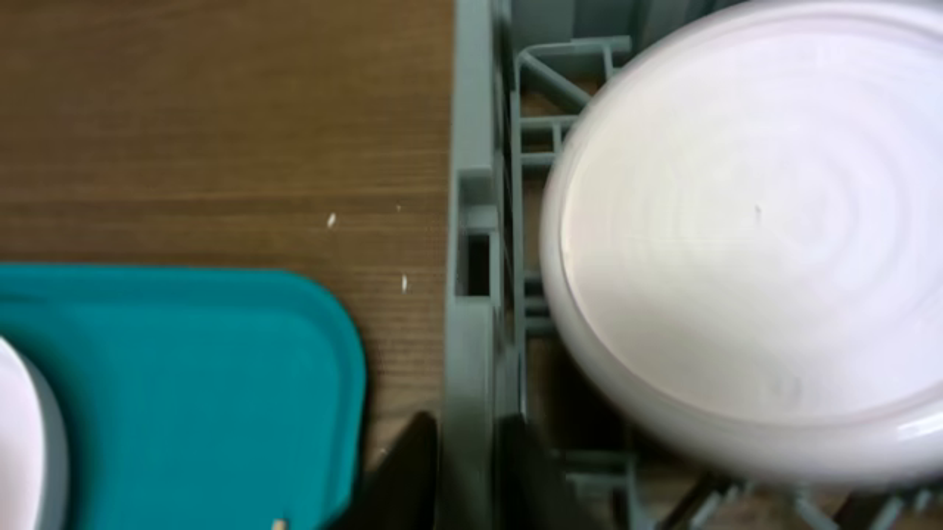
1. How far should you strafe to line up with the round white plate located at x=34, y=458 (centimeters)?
16.7 cm to the left
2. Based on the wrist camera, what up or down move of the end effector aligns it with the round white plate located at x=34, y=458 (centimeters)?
7.3 cm down
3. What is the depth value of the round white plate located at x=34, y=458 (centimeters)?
18.2 cm
